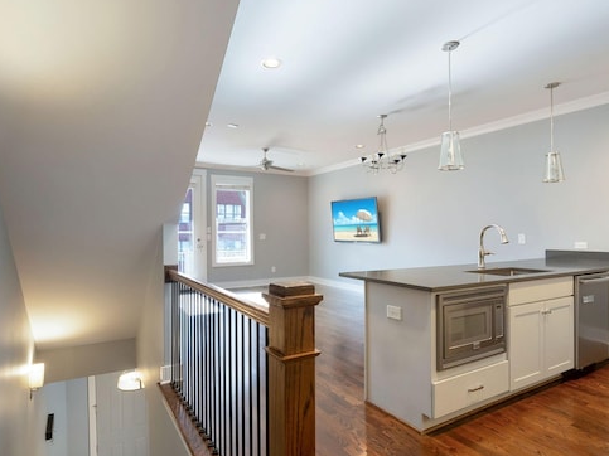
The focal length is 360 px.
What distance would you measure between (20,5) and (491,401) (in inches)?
135

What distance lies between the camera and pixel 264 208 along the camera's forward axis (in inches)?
315

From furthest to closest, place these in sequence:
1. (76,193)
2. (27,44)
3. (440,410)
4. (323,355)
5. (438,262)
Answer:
1. (438,262)
2. (323,355)
3. (76,193)
4. (440,410)
5. (27,44)

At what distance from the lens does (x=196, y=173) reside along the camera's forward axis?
7287mm

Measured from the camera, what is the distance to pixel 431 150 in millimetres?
5632

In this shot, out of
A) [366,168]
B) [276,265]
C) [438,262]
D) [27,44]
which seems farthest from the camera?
[276,265]

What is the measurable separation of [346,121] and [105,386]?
18.5 feet

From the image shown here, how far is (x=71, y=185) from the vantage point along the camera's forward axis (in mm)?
2580

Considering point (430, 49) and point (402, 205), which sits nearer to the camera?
point (430, 49)

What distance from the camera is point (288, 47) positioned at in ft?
9.17

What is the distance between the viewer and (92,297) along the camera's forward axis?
401 cm

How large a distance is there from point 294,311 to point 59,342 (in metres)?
4.53

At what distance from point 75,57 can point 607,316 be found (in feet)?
14.5

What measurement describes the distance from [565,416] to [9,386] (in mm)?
4012

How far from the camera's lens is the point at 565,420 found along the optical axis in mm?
2306

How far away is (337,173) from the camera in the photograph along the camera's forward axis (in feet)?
25.0

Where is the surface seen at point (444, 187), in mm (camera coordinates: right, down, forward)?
(2132, -617, 5454)

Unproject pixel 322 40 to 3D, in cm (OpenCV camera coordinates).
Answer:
(14, -138, 271)

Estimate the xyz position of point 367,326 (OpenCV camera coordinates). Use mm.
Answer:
(477, 742, 2695)

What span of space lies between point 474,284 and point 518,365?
2.70 ft

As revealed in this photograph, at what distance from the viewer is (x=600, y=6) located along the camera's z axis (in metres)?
2.30

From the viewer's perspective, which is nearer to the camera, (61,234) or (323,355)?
(61,234)

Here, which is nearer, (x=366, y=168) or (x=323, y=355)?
(x=323, y=355)
